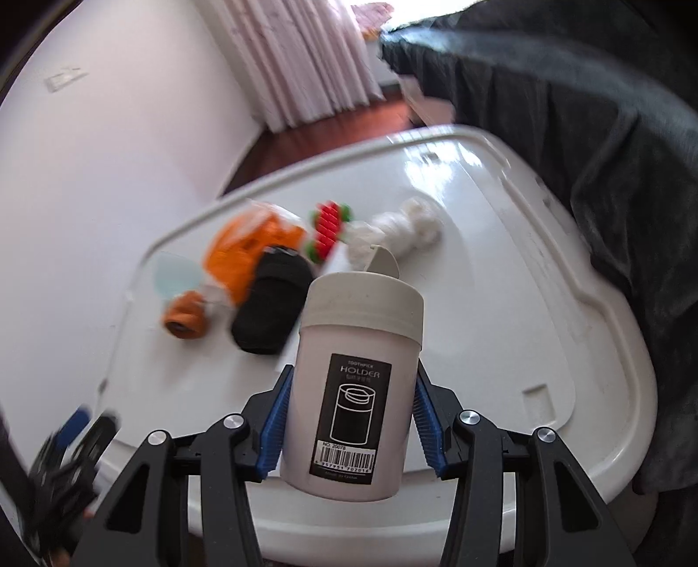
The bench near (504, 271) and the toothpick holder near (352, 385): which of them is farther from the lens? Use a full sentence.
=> Of the bench near (504, 271) and the toothpick holder near (352, 385), the one sitting further away is the bench.
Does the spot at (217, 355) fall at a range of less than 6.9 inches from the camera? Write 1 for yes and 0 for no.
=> 0
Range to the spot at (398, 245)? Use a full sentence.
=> The range from the camera to the spot at (398, 245) is 8 inches.
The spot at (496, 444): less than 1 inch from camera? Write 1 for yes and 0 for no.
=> 0
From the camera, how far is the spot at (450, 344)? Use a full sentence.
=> The spot at (450, 344) has a depth from the camera of 7 inches.
